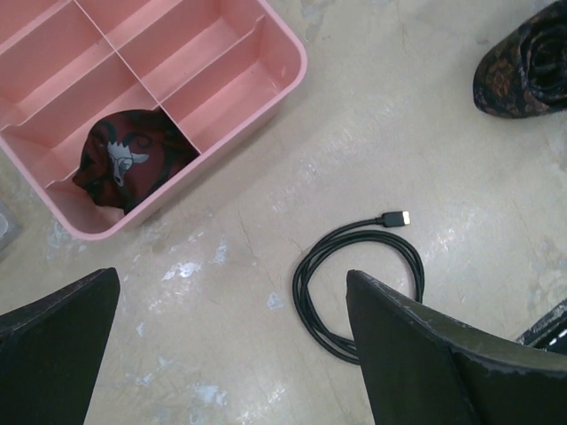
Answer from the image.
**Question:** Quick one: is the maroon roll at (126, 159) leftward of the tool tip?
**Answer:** yes

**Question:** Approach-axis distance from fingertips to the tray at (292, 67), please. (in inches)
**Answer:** about 9.1 inches

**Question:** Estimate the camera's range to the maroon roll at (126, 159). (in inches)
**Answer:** about 11.7 inches

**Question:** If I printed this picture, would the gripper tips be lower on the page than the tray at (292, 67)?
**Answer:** yes

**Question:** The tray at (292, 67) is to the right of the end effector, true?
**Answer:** yes

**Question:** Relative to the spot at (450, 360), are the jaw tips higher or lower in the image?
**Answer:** higher

